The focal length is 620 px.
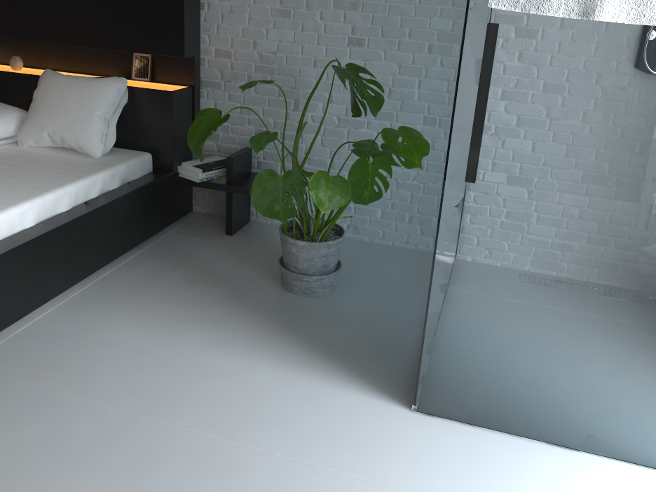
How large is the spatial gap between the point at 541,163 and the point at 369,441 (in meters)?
1.00

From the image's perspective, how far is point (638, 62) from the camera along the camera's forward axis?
1562 mm

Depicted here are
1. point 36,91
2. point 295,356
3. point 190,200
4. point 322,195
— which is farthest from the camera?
point 190,200

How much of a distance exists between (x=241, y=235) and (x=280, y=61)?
3.21ft

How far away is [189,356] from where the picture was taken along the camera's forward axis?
7.69ft

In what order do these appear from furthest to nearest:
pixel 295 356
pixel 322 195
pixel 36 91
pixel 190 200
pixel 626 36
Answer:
pixel 190 200 → pixel 36 91 → pixel 295 356 → pixel 322 195 → pixel 626 36

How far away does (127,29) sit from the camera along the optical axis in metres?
3.25

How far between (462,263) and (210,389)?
3.16 feet

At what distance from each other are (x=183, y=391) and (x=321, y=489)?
0.62 metres

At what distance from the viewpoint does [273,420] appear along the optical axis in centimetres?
205

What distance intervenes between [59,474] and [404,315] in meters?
1.49

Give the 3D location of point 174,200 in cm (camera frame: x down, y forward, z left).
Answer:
(-26, 342, 86)

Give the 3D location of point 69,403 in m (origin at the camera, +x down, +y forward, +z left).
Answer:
(0.51, 2.05, 0.84)

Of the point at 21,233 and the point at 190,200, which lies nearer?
the point at 21,233

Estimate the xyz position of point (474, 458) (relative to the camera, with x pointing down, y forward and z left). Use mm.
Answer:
(647, 1952, -448)

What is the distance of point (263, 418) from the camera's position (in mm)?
2055

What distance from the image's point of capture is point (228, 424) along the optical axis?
2.01 meters

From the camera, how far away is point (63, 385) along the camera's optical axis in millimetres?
2134

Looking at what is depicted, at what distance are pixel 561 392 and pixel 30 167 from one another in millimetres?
2473

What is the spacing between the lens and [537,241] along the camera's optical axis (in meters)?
1.81

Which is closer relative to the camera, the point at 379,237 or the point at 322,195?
the point at 322,195

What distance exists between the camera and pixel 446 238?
6.17 ft

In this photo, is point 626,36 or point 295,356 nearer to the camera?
point 626,36
